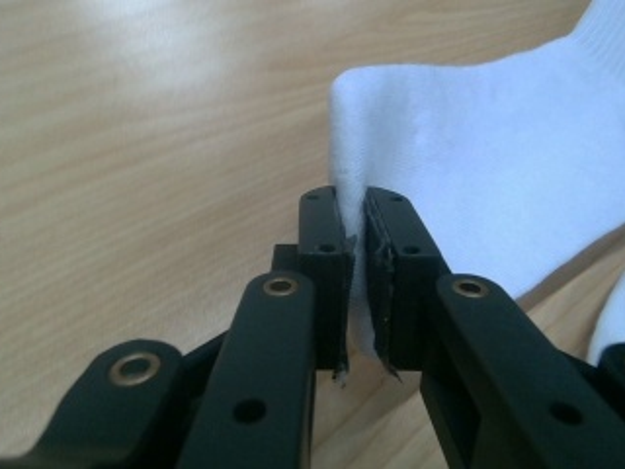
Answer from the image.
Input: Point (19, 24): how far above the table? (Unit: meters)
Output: Its height is 0.000 metres.
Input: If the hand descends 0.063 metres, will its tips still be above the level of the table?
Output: nope
